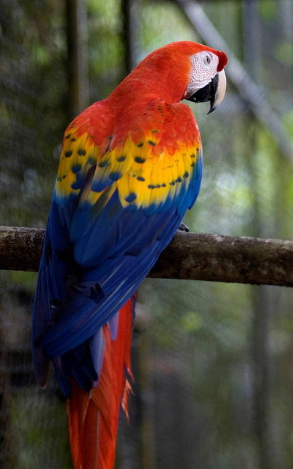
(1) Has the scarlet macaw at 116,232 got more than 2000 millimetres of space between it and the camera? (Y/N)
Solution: N
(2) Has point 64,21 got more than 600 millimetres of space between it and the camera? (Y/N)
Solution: Y
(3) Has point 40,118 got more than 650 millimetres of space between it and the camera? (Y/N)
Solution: Y
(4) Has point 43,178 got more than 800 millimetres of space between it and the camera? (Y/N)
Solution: Y
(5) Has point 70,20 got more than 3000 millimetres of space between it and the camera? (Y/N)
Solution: N
